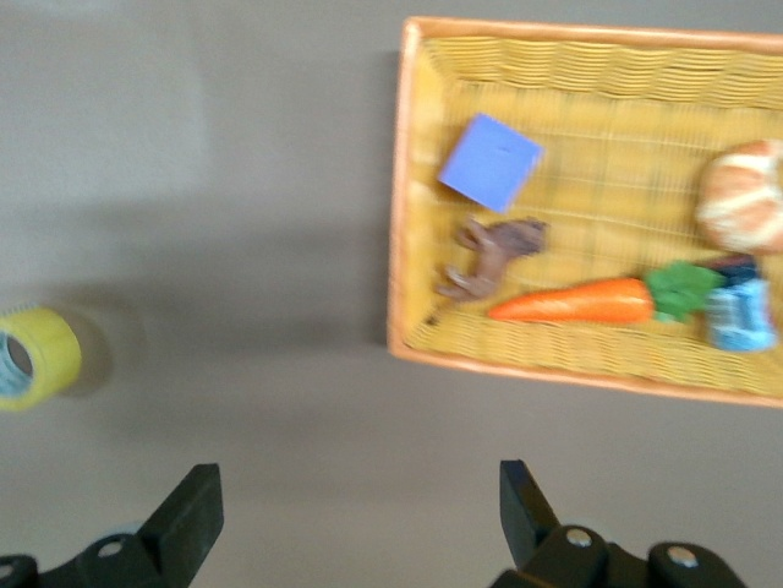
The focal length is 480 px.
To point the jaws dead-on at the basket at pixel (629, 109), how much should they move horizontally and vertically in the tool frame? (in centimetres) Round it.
Move 22 centimetres right and 19 centimetres up.

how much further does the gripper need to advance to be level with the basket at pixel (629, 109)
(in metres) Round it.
Looks like 0.27 metres.

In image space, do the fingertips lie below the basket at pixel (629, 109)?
Yes.

